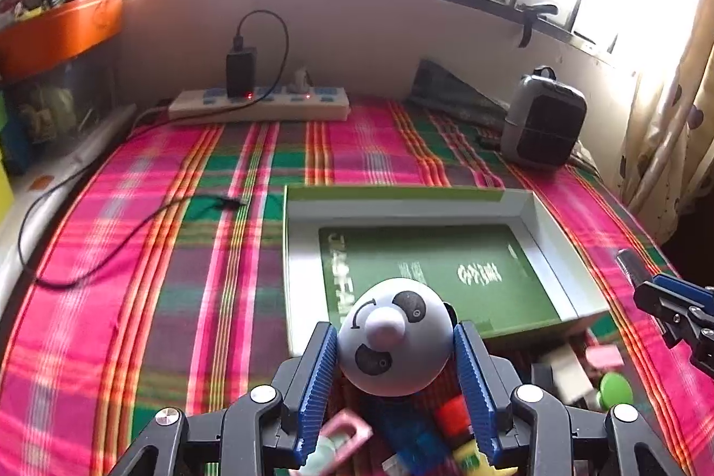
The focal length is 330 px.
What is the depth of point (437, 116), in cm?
52.2
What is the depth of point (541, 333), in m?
0.211
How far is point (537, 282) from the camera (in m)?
0.279
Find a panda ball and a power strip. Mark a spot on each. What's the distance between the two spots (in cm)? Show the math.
Panda ball: at (394, 344), depth ≈ 10.6 cm
Power strip: at (323, 102), depth ≈ 41.6 cm
Offset in the image plane ≈ 24.4 cm
Depth offset = 41.6 - 10.6 = 31.0 cm
Straight-line distance = √(offset in the image plane² + depth offset²) = √(24.4² + 31.0²) = 39.5 cm
